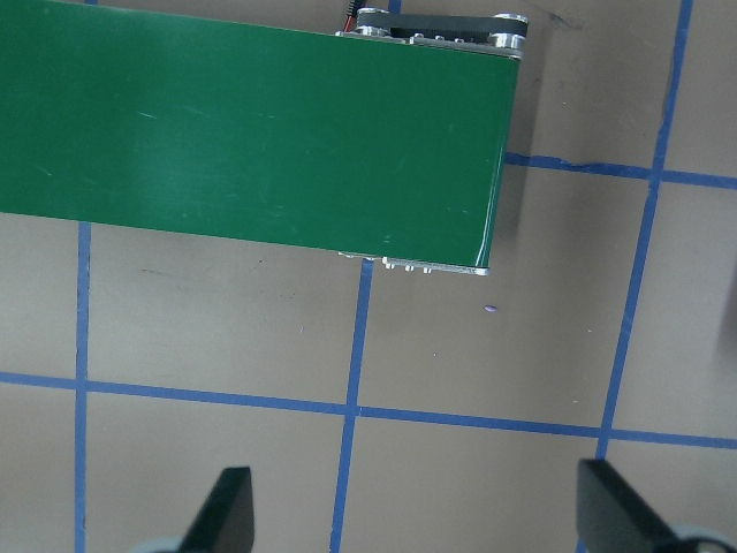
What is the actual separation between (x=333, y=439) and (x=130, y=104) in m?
0.326

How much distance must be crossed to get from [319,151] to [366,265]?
0.401ft

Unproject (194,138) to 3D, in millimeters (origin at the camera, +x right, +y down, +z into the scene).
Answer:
(-126, -96, 375)

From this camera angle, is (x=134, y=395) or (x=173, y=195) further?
(x=134, y=395)

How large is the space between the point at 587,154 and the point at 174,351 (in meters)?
0.399

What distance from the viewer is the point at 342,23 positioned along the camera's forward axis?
42.8 centimetres

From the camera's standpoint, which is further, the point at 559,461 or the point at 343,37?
the point at 559,461

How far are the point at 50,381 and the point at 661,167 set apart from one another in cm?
57.0

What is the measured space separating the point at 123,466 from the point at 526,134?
0.470 metres

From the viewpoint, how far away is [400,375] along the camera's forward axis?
1.588ft

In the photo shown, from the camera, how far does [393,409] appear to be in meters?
0.490

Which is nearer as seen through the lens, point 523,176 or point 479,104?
point 479,104

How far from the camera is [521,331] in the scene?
47.8 centimetres

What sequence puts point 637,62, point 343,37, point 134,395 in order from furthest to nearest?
point 134,395 → point 637,62 → point 343,37

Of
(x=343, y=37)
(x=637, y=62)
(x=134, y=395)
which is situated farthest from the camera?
(x=134, y=395)

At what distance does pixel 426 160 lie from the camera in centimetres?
37.9

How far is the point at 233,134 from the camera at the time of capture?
1.231ft

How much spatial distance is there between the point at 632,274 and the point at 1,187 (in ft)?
1.660

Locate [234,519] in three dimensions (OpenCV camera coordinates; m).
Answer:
(-0.033, 0.057, 0.125)

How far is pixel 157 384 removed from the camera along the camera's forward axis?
18.96 inches

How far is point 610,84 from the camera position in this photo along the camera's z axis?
0.440 metres

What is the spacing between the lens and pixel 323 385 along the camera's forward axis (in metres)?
0.484

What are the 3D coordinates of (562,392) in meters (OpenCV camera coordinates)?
(0.174, 0.107, 0.490)
